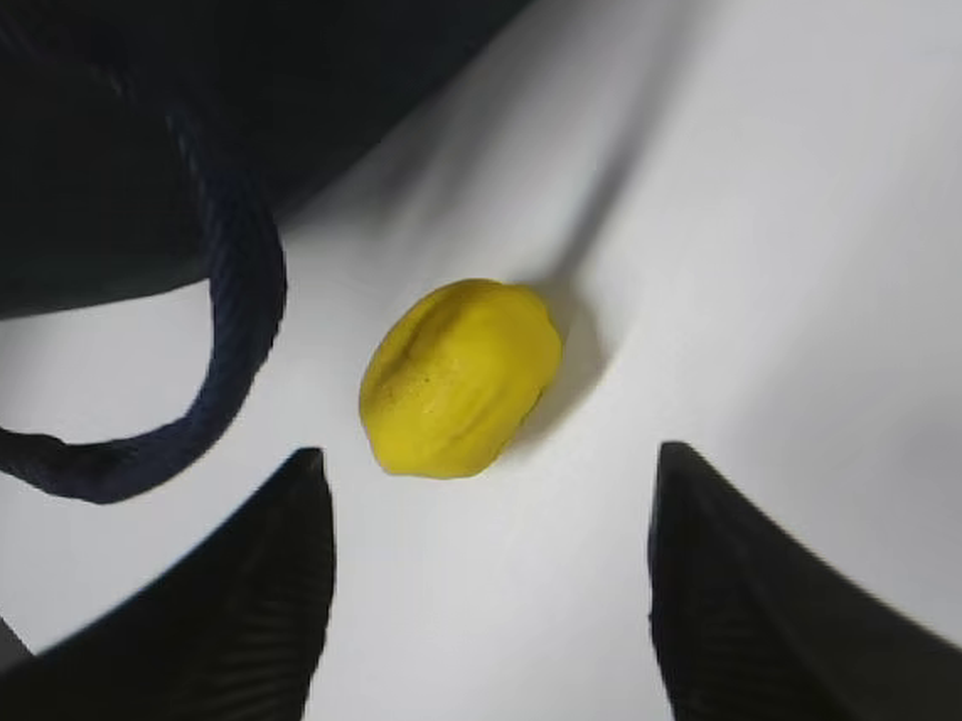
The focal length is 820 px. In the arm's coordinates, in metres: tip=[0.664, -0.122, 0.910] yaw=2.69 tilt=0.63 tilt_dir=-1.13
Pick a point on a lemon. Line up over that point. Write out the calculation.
Lemon: at (452, 383)
Spot straight below the gripper: (699, 398)
Offset right in the picture ≈ -0.057 m
Offset up in the picture ≈ 0.006 m
Picture right, in the arm's axes = (cos(yaw), sin(yaw)) = (cos(2.69), sin(2.69)) = (-0.900, 0.436)
Picture up, in the arm's axes = (-sin(yaw), cos(yaw)) = (-0.436, -0.900)
Move = offset right · picture right + offset up · picture up = -0.057 · (-0.900, 0.436) + 0.006 · (-0.436, -0.900) = (0.049, -0.030) m
Target = tip + move = (0.664, -0.122) + (0.049, -0.030) = (0.713, -0.152) m
Length of the move = √(0.049² + (-0.030)²) = 0.057 m
Lined up before moving (within 0.02 m)? 0.057 ≥ 0.02, so no
